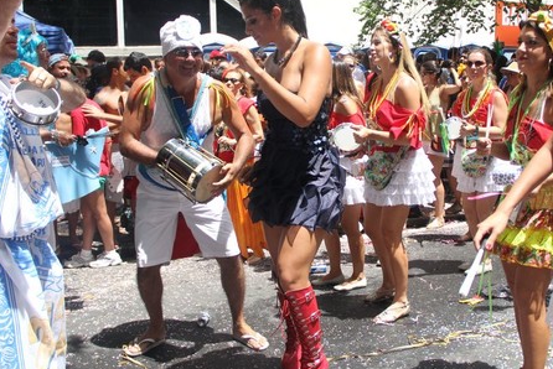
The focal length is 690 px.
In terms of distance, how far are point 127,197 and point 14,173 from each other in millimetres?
5757

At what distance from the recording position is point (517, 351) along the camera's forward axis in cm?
412

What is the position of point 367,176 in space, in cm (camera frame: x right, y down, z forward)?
(67, -6, 505)

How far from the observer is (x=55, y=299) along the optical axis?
266cm

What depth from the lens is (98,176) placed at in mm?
6742

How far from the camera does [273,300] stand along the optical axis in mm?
5367

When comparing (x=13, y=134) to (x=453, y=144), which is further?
(x=453, y=144)

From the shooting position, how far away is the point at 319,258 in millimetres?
6656

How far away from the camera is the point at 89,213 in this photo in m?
6.86

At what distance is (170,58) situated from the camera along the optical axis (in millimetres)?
4081

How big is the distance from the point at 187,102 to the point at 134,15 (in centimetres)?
1340

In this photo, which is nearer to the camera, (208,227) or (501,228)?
(501,228)

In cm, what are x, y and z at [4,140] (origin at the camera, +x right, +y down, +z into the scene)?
(-99, -16, 255)

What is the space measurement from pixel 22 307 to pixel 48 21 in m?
14.9

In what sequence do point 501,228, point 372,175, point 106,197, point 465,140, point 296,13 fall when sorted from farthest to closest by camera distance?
point 106,197 → point 465,140 → point 372,175 → point 296,13 → point 501,228

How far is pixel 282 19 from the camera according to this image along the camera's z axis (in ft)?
11.7

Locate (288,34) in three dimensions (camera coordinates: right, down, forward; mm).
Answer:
(62, -793, 3592)

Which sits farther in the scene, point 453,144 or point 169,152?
point 453,144

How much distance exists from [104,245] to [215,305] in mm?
1958

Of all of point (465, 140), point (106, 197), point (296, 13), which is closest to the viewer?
point (296, 13)

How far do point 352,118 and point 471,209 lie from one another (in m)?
1.43

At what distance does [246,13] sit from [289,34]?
0.82ft

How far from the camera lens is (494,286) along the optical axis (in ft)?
17.8
